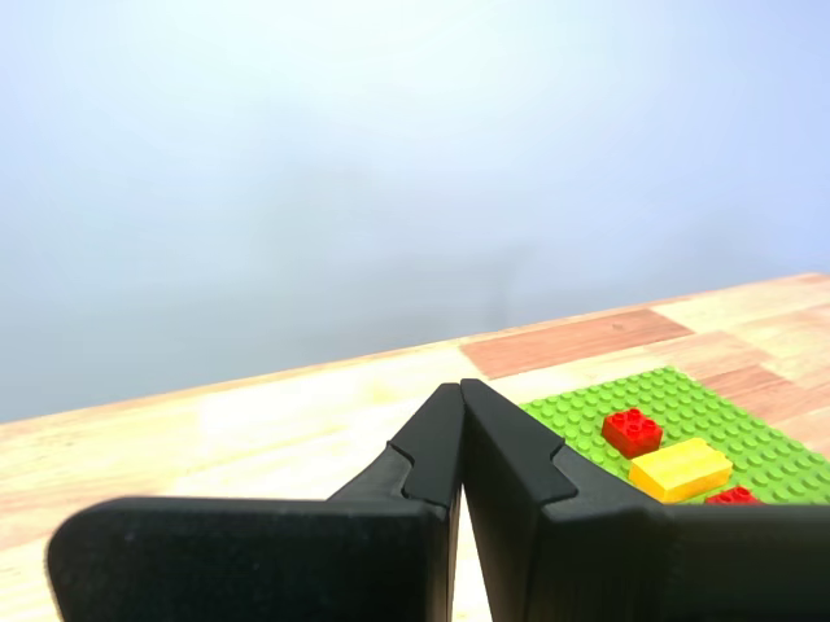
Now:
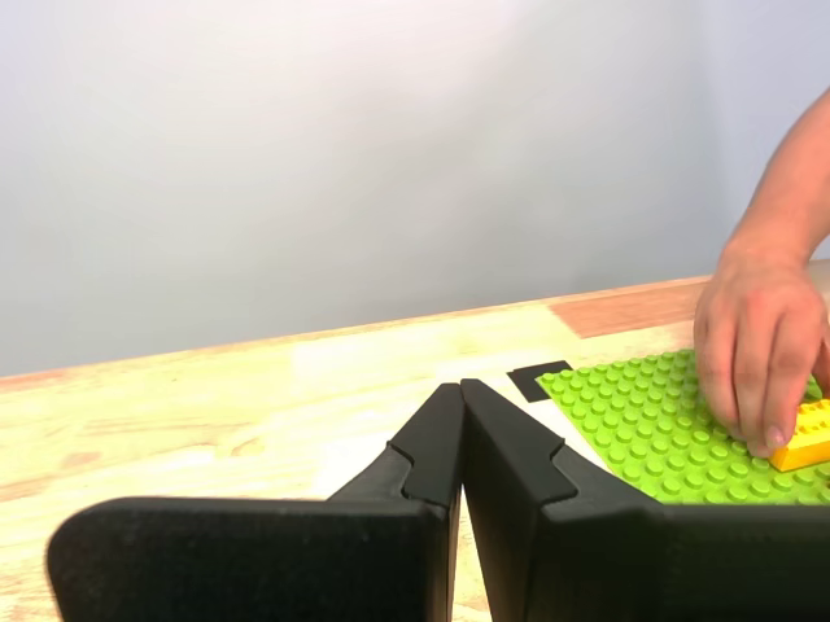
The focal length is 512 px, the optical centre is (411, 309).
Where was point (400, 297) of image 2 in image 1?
[316, 328]
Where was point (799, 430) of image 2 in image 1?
[673, 469]
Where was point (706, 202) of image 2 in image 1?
[602, 233]
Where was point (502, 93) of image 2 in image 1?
[413, 130]
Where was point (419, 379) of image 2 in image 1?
[333, 431]
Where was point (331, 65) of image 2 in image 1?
[241, 98]
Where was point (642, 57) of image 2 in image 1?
[542, 100]
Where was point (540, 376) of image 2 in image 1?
hidden
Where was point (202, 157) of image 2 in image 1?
[101, 188]
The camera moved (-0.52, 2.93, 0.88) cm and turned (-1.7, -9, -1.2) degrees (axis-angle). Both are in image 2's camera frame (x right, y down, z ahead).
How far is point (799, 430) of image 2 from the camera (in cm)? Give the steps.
In image 1: (673, 469)
Lens distortion: small
With the camera's turn undone = (673, 469) rotated by (1.7, 9, 1.2) degrees = (777, 474)
Parallax in y = 474 - 430 = 44 px
Pixels from centre = 474 - 309 = 165 px
Depth = (focal length * move down - pixels from centre * move ahead) / parallax = (512 * 2.93 - 165 * 0.88) / 44 = (1500.16 - 145.2) / 44 = 1354.96 / 44 = 30.8 cm
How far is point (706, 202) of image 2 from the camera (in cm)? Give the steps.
In image 1: (602, 233)
Lens distortion: small
With the camera's turn undone = (602, 233) rotated by (1.7, 9, 1.2) degrees = (703, 216)
Parallax in y = 216 - 202 = 14 px
Pixels from centre = 216 - 309 = -93 px
Depth = (focal length * move down - pixels from centre * move ahead) / parallax = (512 * 2.93 - (-93) * 0.88) / 14 = (1500.16 - (-81.84)) / 14 = 1582 / 14 = 113.0 cm
